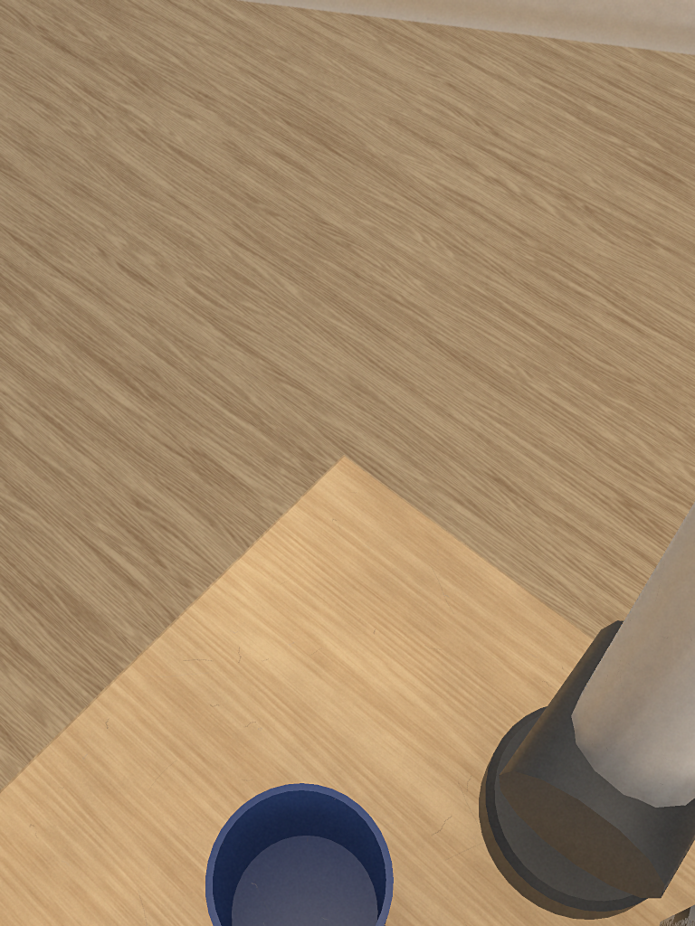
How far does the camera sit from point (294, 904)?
493mm

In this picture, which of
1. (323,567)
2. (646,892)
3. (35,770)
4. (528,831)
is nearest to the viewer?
(646,892)

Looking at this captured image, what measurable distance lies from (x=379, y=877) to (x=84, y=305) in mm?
1545

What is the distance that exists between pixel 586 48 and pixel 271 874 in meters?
2.14

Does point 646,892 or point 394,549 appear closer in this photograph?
point 646,892

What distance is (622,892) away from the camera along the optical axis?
0.47 metres

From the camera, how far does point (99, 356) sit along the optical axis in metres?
1.78

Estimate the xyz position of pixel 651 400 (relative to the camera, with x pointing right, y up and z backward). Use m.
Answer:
(0.521, 0.108, -1.748)

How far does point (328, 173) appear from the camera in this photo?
2026 millimetres

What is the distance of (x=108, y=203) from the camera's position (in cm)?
197.6

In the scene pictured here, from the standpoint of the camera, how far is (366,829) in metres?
0.43

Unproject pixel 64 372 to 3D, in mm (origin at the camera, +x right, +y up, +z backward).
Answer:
(-489, 157, -1763)

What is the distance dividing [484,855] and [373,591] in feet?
0.50

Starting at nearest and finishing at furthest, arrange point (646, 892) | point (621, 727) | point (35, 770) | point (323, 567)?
point (621, 727), point (646, 892), point (35, 770), point (323, 567)

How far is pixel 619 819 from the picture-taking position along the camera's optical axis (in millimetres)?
375

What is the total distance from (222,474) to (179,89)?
3.143ft

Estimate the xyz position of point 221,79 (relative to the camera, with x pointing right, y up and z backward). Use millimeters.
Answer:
(-269, 818, -2170)

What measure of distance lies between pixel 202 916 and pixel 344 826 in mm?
91

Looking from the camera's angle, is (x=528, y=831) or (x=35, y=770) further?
(x=35, y=770)

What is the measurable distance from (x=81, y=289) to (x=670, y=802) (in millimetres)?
1662

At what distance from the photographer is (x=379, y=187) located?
200.7 centimetres

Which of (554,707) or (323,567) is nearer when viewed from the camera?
(554,707)

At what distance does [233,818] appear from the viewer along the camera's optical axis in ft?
1.39
